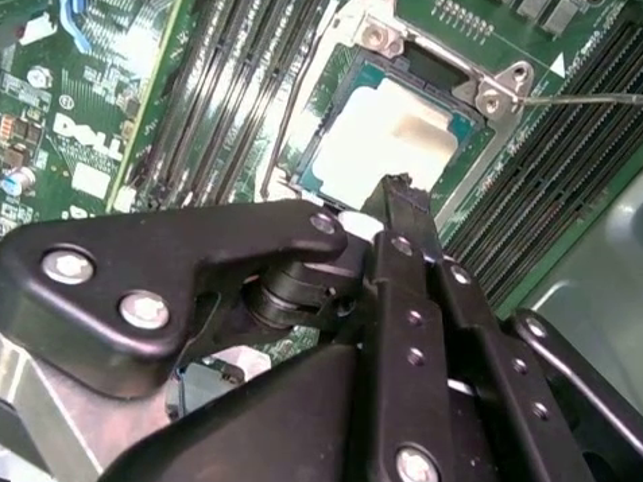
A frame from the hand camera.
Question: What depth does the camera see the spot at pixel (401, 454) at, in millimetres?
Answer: Approx. 65 mm.

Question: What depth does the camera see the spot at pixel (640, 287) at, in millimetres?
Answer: Approx. 180 mm.

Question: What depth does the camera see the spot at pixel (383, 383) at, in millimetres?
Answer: Approx. 75 mm.

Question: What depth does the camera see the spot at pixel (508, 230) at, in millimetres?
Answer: Approx. 215 mm.

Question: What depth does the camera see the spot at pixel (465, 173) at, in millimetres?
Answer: Approx. 203 mm.

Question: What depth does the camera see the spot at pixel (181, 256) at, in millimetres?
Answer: Approx. 87 mm.

